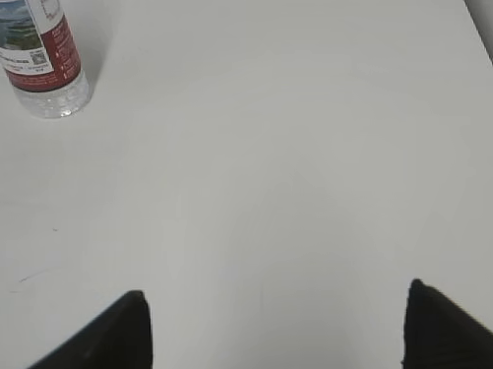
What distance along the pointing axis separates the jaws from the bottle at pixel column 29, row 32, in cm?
31.2 cm.
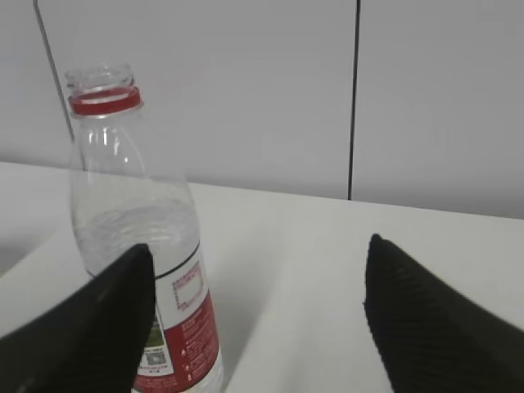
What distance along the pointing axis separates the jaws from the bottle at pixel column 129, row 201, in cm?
7.3 cm.
